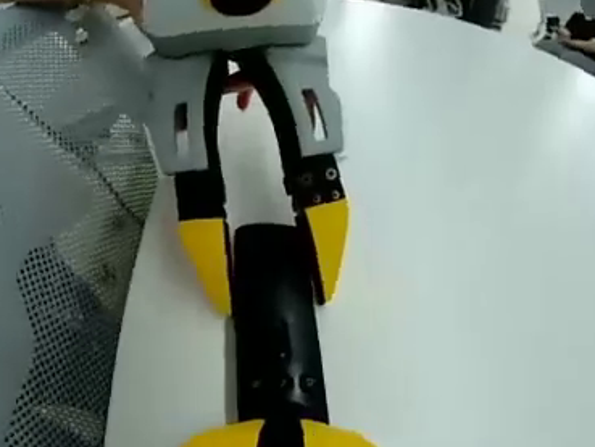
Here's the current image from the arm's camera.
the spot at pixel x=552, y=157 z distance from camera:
28.2 cm
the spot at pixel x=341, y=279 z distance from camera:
17.5 cm
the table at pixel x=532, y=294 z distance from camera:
17.6 cm
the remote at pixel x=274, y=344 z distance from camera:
13.9 cm
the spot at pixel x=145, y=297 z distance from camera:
16.1 cm
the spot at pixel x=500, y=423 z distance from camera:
12.7 cm
